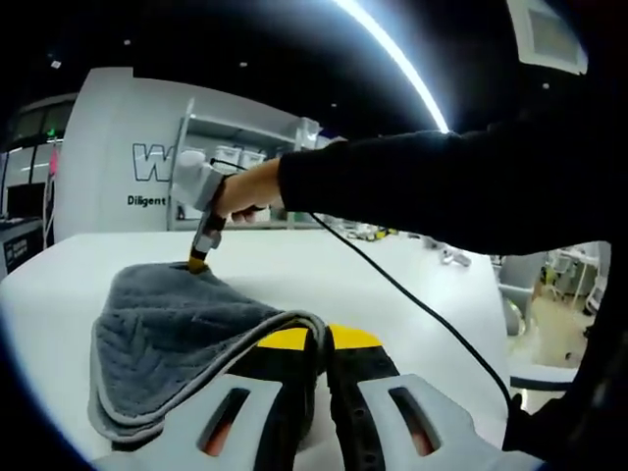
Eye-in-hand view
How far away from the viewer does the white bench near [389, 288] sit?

380 mm

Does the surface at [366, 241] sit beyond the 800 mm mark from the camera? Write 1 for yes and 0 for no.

1

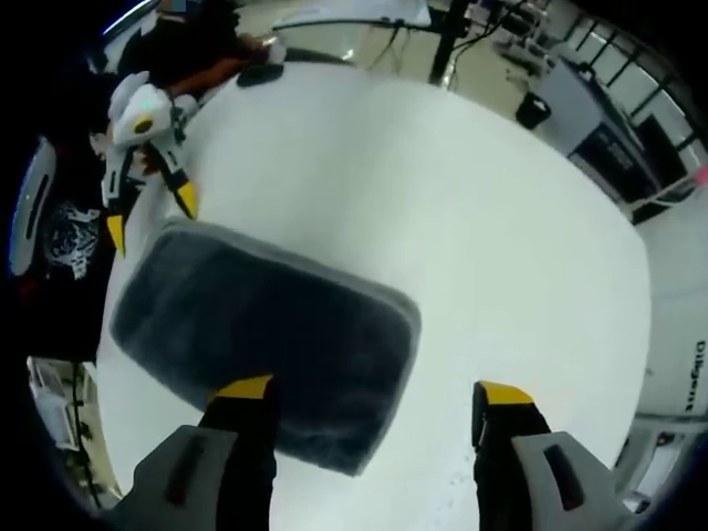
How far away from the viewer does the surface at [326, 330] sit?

196 mm

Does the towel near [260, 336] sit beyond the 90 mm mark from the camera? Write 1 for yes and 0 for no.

1

